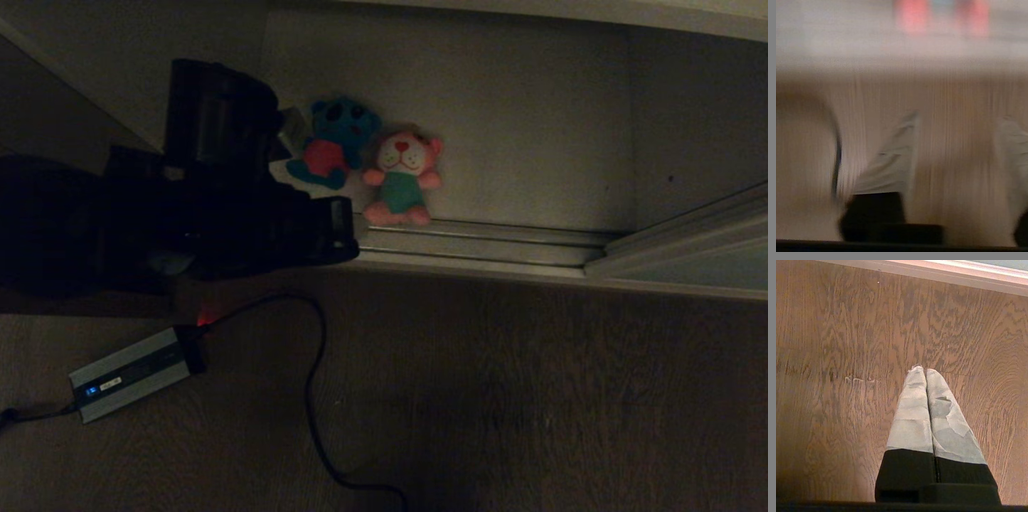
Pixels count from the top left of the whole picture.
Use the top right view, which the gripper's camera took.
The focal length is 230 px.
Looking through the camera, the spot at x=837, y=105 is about 43.6 centimeters away.
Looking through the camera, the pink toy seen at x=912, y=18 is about 34.5 centimeters away.
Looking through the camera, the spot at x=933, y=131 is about 51.2 centimeters away.
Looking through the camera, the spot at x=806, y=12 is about 31.2 centimeters away.
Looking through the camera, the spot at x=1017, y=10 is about 38.2 centimeters away.
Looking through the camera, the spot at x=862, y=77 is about 43.1 centimeters away.
